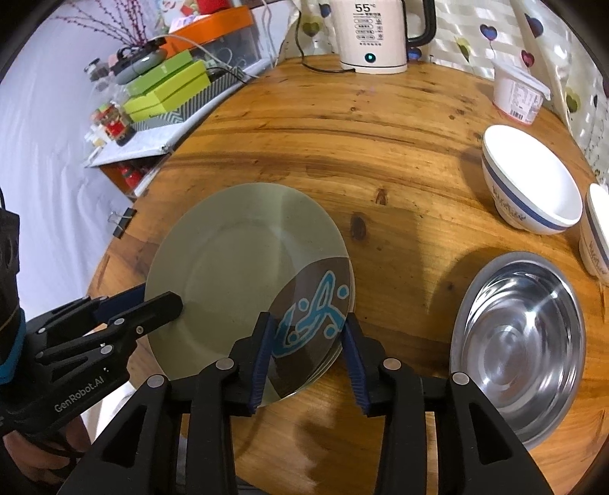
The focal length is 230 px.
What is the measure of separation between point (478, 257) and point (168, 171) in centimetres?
40.0

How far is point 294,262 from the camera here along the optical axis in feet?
0.454

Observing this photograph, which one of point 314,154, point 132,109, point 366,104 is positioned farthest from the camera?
point 132,109

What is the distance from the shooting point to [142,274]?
0.706ft

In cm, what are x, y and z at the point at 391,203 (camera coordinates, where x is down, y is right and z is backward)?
(-4.7, 7.5, -18.7)

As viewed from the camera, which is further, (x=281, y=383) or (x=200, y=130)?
(x=200, y=130)

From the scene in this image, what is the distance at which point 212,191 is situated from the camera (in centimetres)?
24.5

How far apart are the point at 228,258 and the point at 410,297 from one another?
5.06 inches

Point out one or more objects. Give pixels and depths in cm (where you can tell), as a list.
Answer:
- round wooden table (343, 126): 25.2 cm
- empty steel bowl (522, 339)

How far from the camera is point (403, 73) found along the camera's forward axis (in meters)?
0.321

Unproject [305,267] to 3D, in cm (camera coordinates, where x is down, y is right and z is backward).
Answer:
(0.5, 0.1, -13.3)

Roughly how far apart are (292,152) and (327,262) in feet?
0.562

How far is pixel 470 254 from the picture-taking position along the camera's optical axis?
0.496 ft

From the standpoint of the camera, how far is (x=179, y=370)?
0.126 metres

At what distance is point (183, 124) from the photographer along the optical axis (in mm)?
390

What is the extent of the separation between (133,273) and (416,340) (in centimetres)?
28.9

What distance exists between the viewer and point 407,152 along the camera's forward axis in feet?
0.694

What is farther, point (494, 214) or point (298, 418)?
point (494, 214)
